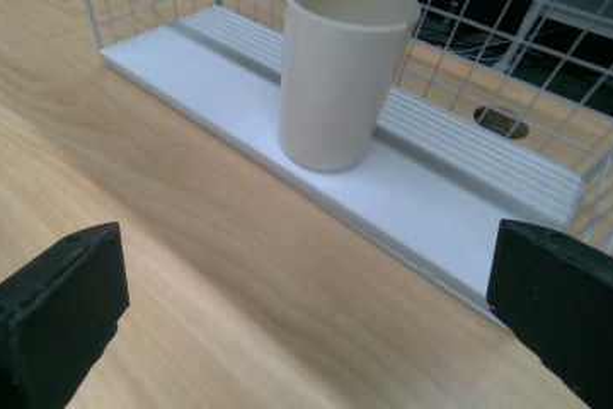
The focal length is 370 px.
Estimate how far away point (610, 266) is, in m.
0.06
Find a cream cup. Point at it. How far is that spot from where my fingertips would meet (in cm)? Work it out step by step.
Where the fingertips would meet: at (302, 225), depth ≈ 11.2 cm
Cream cup: at (344, 77), depth ≈ 19.5 cm
Ahead = object depth - fingertip depth = 19.5 - 11.2 = 8.3 cm
Right of the fingertips ≈ 2.9 cm
Down from the fingertips ≈ -7.3 cm
Distance = √(ahead² + right² + down²) = √(8.3² + 2.9² + (-7.3)²) = 11.4 cm
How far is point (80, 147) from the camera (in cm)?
27.9
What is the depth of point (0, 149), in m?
0.27
